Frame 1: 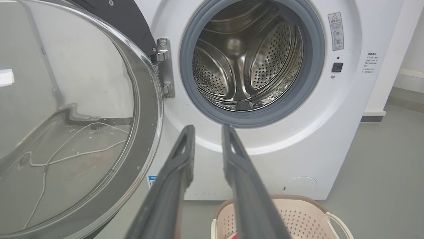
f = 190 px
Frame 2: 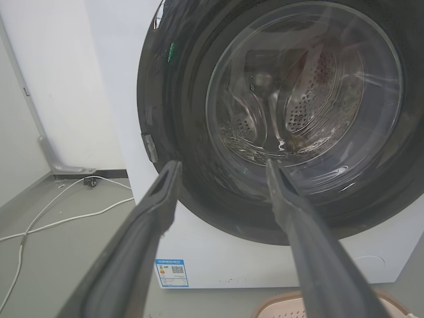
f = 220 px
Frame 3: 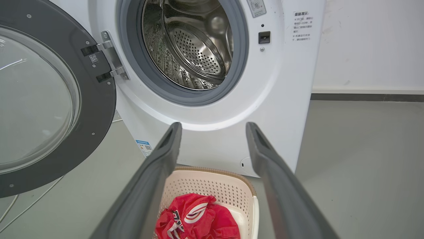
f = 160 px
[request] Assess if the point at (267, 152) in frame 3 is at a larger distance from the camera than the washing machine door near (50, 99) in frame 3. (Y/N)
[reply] N
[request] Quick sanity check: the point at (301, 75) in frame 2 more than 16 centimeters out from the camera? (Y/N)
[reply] Y
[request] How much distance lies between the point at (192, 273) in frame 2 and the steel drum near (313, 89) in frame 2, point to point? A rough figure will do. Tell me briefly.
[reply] About 49 centimeters, straight-line.
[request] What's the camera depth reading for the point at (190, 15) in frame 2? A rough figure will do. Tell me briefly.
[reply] 26 centimeters or so.
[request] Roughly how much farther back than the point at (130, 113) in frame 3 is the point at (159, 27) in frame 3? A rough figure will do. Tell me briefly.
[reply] About 14 centimeters further away.
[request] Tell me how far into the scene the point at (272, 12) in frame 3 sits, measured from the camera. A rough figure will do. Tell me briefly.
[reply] 29 centimeters from the camera.
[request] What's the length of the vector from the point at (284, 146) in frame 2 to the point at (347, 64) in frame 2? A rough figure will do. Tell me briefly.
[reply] It's about 18 centimeters.
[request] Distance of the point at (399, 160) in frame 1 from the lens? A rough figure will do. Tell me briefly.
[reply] Roughly 85 centimeters from the viewpoint.
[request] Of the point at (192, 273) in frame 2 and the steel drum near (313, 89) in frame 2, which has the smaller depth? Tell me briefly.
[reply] The steel drum near (313, 89) in frame 2, I think.
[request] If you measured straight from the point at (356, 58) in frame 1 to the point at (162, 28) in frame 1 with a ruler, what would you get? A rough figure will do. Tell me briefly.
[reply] Estimated: 45 centimeters.
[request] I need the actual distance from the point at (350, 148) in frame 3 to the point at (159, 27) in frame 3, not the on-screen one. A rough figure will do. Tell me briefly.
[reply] I get 95 centimeters.
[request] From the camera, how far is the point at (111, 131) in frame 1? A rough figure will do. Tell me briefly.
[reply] Close to 33 centimeters.
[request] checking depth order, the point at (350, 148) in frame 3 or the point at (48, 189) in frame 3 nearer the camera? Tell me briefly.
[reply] The nearer one is the point at (350, 148) in frame 3.
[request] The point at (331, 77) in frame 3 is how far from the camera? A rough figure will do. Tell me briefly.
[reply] I'd estimate 83 centimeters.
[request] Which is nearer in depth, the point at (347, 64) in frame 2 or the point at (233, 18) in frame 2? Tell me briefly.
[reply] It looks like the point at (233, 18) in frame 2 is nearer.
